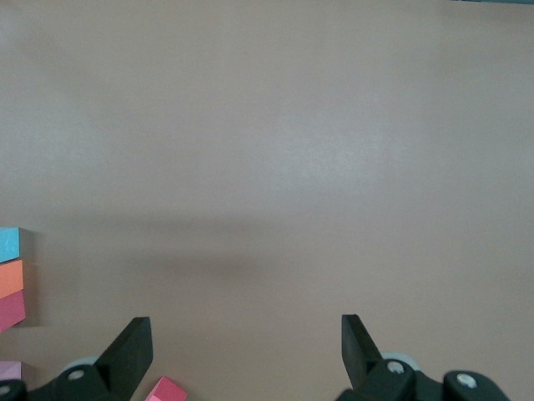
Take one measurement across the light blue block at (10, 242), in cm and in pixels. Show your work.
Actual size ≈ 6.2 cm
Edge pixels: (10, 227), (10, 260)
Size in the image = 260 − 227 = 33 px
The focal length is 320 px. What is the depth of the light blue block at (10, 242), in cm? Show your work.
Depth = focal length × actual size ÷ size in the image = 320 × 6.2 ÷ 33 = 60.1 cm
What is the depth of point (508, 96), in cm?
60.2
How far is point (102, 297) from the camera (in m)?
0.635
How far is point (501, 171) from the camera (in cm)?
61.1
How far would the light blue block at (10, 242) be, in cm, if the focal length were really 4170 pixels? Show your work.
Depth = focal length × actual size ÷ size in the image = 4170 × 6.2 ÷ 33 = 783.5 cm
